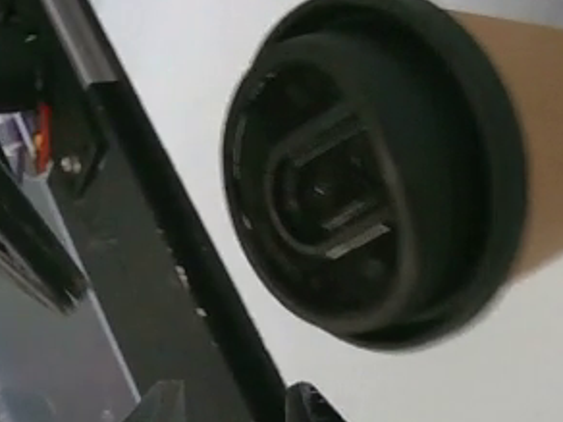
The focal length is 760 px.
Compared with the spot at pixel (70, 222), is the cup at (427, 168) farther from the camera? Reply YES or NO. NO
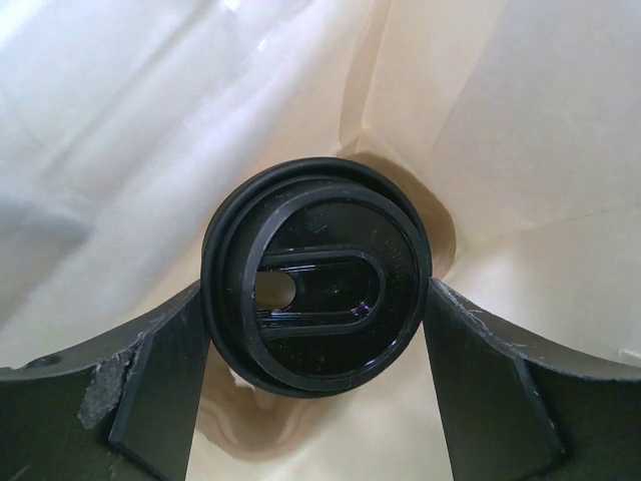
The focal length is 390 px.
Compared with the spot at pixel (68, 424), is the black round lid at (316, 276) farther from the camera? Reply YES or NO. YES
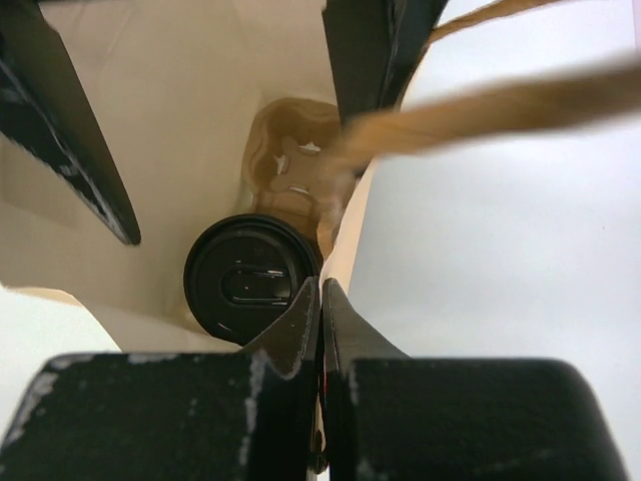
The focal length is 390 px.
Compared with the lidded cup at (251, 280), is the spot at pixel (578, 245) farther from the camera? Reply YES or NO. YES
